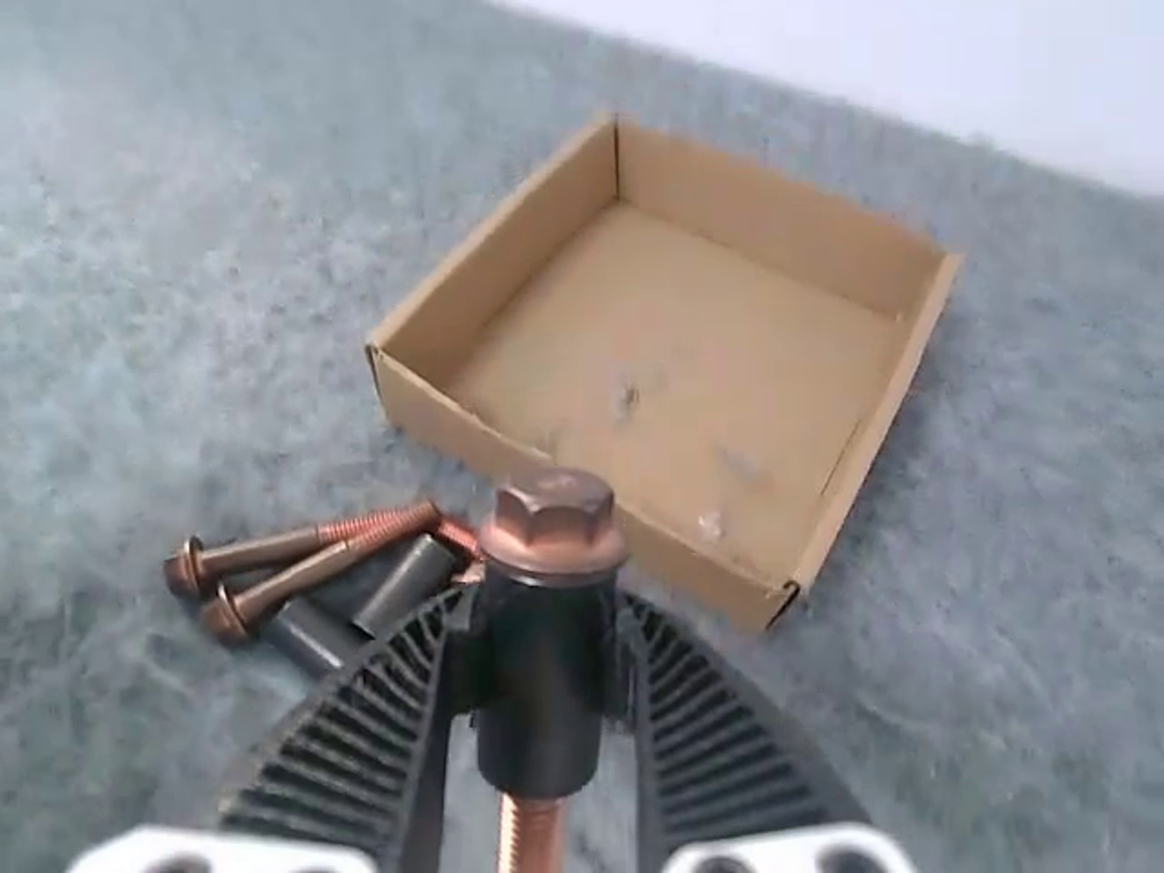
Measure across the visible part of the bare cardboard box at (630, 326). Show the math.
True size ≈ 15.7 cm
Opposite edges: (467, 241), (873, 453)
Apparent size = √((873 - 467)² + (453 - 241)²) = 458 px
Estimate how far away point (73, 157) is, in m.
0.379
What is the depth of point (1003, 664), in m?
0.250
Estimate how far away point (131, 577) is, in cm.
25.7
